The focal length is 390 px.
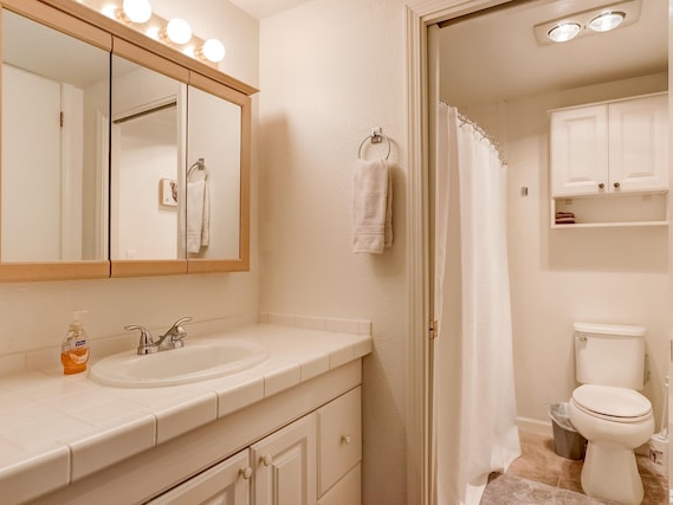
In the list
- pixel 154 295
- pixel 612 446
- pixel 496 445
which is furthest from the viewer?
pixel 496 445

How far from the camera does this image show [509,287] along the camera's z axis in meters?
2.68

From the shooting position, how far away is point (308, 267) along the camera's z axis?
178cm

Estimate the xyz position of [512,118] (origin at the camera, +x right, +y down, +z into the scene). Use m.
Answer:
(1.28, -0.97, 2.82)

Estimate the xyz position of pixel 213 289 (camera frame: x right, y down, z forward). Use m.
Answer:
(-0.53, 0.16, 1.73)

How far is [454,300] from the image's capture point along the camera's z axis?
1.84 metres

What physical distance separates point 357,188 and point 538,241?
1819 mm

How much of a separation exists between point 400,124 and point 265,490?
1.33 m

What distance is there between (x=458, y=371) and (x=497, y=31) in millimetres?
1692

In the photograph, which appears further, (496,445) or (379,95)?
(496,445)

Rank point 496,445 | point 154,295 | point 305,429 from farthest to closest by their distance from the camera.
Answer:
point 496,445 → point 154,295 → point 305,429

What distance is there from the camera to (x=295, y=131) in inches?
72.2

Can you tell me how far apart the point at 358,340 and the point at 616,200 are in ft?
6.82

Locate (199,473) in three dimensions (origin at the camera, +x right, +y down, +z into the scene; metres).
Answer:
(-0.33, 0.53, 0.95)

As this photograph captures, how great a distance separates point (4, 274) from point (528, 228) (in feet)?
9.31

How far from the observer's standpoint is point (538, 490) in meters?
2.05

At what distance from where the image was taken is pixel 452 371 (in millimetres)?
1820

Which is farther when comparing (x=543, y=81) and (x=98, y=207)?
(x=543, y=81)

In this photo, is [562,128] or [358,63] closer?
[358,63]

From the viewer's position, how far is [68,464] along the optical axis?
0.70 m

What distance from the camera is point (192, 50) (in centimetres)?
165

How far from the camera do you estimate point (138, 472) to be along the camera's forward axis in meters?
0.83

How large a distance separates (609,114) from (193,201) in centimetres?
249
